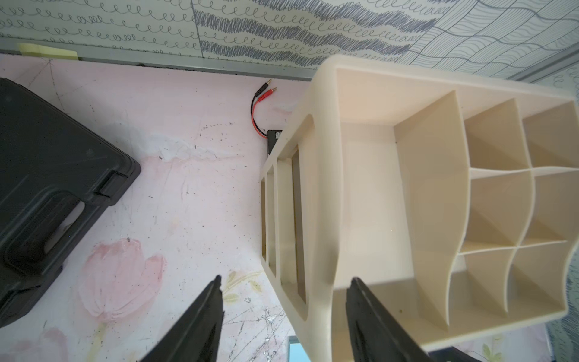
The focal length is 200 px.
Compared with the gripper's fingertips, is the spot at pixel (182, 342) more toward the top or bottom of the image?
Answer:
Bottom
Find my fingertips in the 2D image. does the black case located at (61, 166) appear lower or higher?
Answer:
Higher
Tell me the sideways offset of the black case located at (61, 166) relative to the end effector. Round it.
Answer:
Left 28 centimetres
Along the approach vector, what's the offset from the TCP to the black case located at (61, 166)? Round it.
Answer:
~17 centimetres
